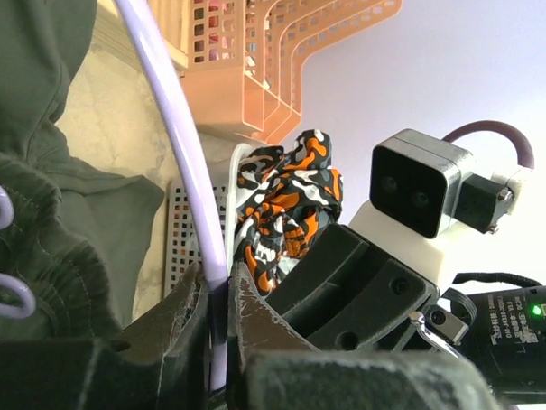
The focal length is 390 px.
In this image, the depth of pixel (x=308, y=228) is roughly 516 millimetres.
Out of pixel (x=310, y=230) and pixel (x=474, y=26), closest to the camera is pixel (x=310, y=230).
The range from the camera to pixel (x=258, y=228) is 459 millimetres.
